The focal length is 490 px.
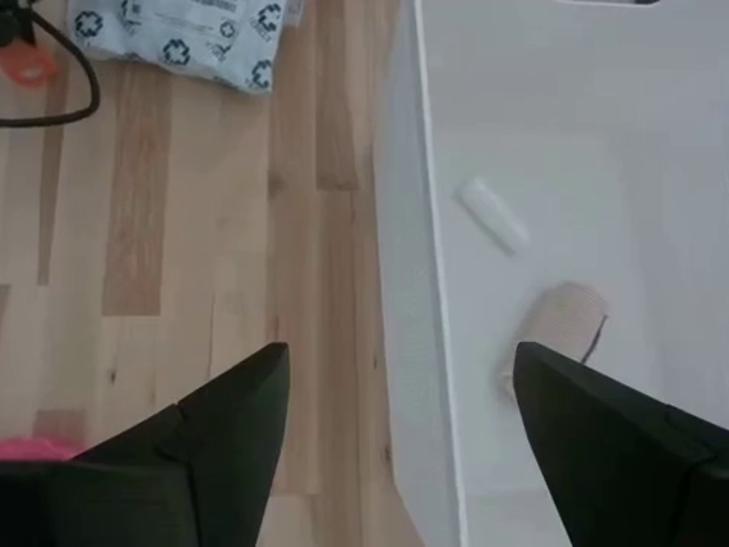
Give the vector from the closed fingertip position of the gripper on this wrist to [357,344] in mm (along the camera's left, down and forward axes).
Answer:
(15, 42, 319)

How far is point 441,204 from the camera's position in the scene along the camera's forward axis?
46.5 cm

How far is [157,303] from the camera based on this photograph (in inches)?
16.10

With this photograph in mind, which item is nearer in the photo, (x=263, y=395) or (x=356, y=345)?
(x=263, y=395)

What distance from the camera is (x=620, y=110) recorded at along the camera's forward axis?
45.1 centimetres

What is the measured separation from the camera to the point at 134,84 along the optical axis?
44.4 cm

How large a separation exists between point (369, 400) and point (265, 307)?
0.120 metres

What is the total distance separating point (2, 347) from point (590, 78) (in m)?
0.518

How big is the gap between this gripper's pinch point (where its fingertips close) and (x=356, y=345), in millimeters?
322

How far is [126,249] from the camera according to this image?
414 millimetres

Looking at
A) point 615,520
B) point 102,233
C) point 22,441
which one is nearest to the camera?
point 615,520

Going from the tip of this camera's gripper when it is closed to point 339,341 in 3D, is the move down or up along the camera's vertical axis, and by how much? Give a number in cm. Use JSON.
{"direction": "down", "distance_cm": 3.9}

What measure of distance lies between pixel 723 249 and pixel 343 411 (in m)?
0.323

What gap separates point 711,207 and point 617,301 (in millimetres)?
120

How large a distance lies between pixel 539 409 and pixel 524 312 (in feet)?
1.243

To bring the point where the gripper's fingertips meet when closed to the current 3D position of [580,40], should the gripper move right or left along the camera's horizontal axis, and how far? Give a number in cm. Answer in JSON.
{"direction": "right", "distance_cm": 14.8}

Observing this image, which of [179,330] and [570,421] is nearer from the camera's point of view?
[570,421]

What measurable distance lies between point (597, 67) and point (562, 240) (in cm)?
15.7

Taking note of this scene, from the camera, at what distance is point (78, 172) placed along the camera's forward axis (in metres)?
0.420

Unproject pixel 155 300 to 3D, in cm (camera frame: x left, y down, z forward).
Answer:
(17.5, 2.2, 40.9)

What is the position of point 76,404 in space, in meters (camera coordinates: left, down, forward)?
(0.229, 0.104, 0.383)

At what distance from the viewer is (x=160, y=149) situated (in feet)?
1.429

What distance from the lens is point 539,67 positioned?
0.387 m

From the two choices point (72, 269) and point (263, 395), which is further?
point (72, 269)

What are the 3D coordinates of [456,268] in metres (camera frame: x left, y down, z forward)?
(-0.084, -0.005, 0.455)

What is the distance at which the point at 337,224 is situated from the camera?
0.448m

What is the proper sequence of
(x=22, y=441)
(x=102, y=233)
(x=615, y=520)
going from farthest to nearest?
(x=102, y=233), (x=22, y=441), (x=615, y=520)
